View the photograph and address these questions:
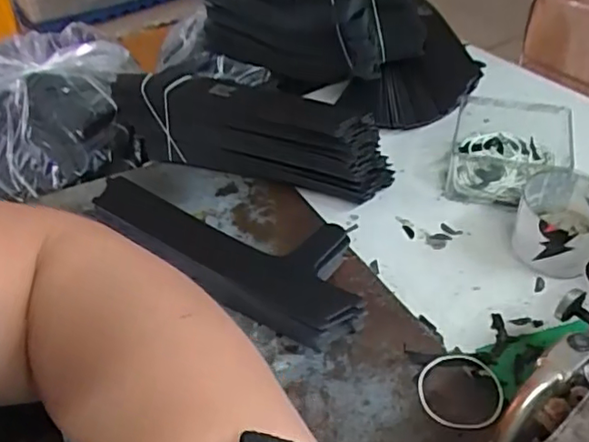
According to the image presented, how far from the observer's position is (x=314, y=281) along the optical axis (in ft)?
1.37

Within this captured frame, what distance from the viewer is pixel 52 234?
243 millimetres

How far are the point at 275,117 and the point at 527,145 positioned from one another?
243 mm

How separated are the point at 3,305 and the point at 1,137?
0.44 meters

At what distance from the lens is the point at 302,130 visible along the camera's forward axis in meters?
0.50

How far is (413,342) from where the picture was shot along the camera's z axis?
16.76 inches

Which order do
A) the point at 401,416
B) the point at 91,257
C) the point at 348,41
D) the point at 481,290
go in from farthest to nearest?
the point at 348,41
the point at 481,290
the point at 401,416
the point at 91,257

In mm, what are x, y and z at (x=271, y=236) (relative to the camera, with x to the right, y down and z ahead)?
(-20, 13, 510)

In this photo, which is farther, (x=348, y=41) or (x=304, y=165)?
(x=348, y=41)

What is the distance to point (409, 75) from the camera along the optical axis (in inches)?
27.99

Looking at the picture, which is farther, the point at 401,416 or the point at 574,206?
the point at 574,206

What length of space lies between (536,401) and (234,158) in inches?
14.21

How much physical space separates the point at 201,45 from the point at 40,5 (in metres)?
2.11

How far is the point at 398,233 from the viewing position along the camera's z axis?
0.51 metres

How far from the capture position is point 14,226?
24.0cm

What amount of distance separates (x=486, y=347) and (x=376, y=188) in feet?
0.57

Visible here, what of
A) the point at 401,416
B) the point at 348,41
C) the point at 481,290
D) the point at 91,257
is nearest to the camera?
the point at 91,257

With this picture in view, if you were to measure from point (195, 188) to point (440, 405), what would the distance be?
0.970 feet

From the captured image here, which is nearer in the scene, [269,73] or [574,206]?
[574,206]

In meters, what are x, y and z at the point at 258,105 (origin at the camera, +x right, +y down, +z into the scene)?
(-0.031, -0.100, 0.507)

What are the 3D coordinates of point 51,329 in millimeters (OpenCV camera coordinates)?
(-94, 42, 225)

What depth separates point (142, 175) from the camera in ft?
1.89

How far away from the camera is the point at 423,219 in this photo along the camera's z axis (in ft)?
1.71
